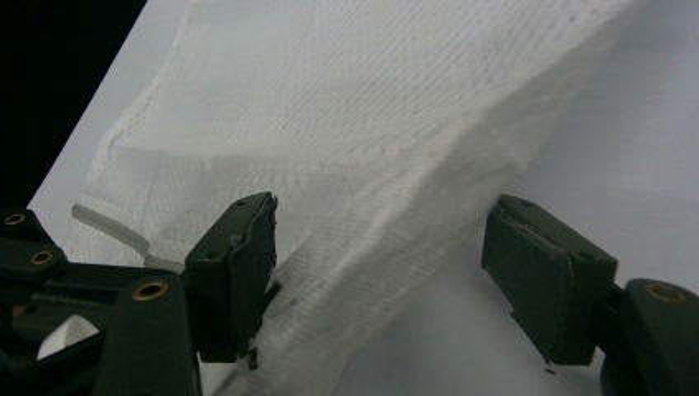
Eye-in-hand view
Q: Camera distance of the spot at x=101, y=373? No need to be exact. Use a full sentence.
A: The estimated depth of the spot at x=101, y=373 from the camera is 0.05 m.
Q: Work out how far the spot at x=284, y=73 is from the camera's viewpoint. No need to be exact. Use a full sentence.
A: The photo places the spot at x=284, y=73 at a depth of 0.23 m.
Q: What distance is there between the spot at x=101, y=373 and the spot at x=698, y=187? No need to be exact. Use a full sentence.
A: Between the spot at x=101, y=373 and the spot at x=698, y=187, the distance is 0.14 m.
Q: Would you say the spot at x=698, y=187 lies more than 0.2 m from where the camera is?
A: no
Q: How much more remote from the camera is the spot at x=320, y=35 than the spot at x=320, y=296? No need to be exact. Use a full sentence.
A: Compared with the spot at x=320, y=296, the spot at x=320, y=35 is farther from the lens by 0.10 m.
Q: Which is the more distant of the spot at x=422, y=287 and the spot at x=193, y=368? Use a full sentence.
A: Depth comparison of the spot at x=422, y=287 and the spot at x=193, y=368: the farther is the spot at x=422, y=287.
